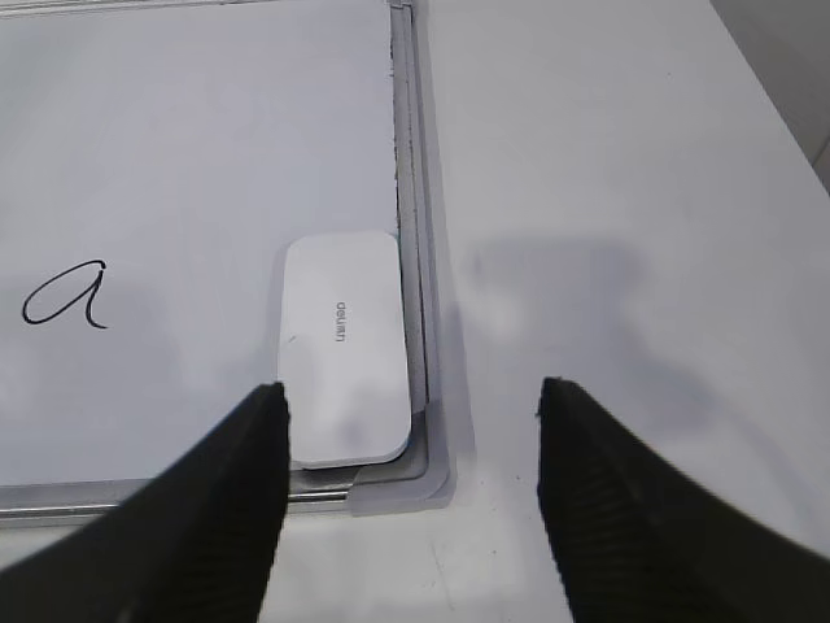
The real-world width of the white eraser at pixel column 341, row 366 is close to 60 mm.
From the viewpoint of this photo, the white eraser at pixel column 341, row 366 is 300 mm away.
